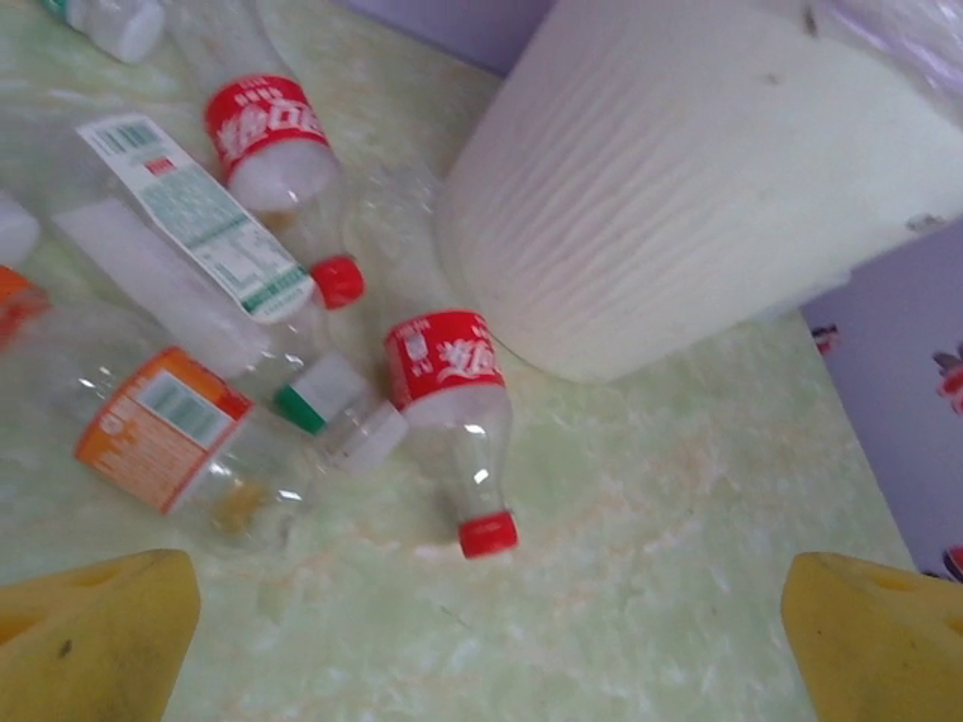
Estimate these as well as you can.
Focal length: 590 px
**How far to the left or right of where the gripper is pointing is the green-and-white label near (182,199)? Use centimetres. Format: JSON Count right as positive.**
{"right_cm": -14.1}

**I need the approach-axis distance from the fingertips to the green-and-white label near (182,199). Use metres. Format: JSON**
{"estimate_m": 0.198}

